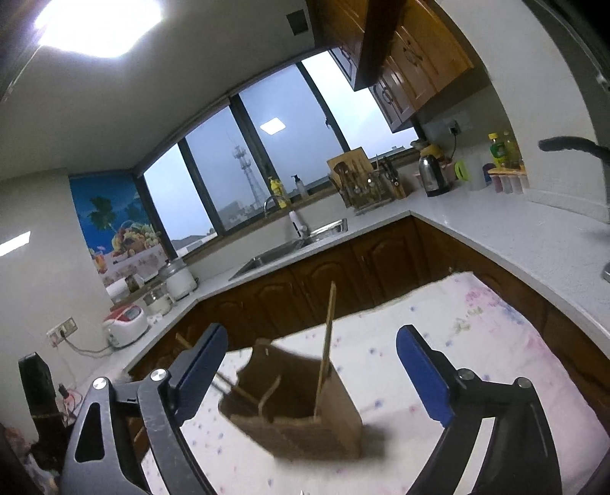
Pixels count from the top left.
So how far away from us is point <196, 339> in this picture?
Approximately 1.31 meters
Give me the depth of point <326, 106>.
Approximately 1.64 meters
Report the point-to-point distance between point <436, 375> and point <292, 379>.
Approximately 0.23 meters
